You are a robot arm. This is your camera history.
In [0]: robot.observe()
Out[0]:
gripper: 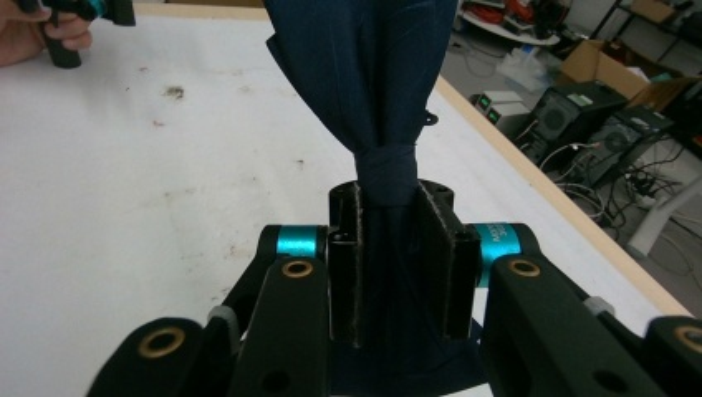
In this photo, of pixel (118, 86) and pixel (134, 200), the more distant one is pixel (118, 86).
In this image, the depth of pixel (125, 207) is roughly 26.7 cm.
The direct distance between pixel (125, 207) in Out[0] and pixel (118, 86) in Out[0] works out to 16.2 cm.
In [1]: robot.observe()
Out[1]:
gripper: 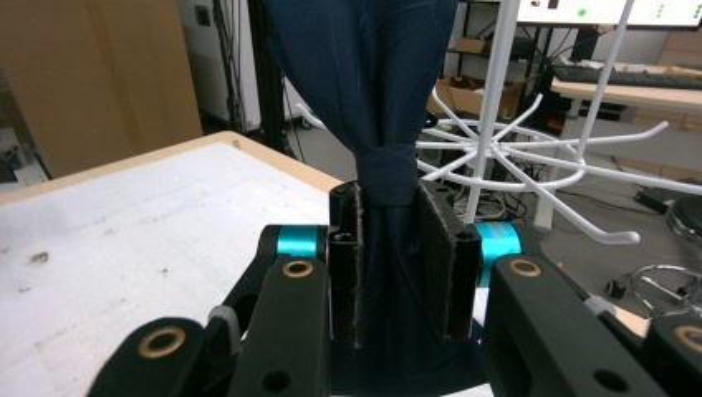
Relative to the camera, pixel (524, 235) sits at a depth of 8.5 cm.
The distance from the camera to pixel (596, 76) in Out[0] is 220.6 cm.
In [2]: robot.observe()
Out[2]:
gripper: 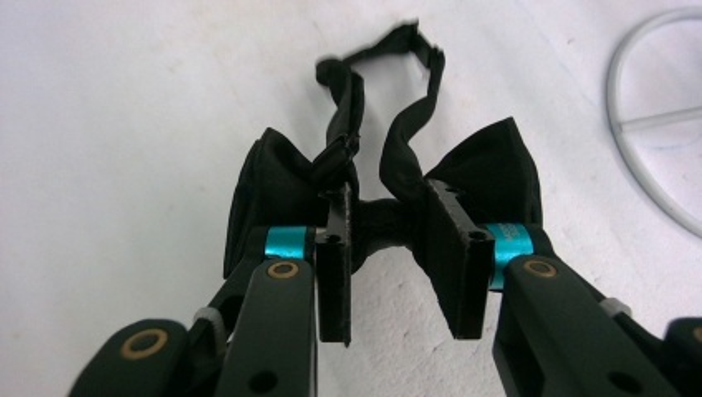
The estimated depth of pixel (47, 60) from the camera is 16.3 cm.
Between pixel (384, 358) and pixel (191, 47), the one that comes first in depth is pixel (384, 358).
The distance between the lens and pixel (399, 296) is 15.1 cm.
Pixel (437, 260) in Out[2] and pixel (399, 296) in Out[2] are 6.4 cm apart.
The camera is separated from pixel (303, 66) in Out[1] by 9.9 cm.
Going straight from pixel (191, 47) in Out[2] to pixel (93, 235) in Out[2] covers 9.6 cm.
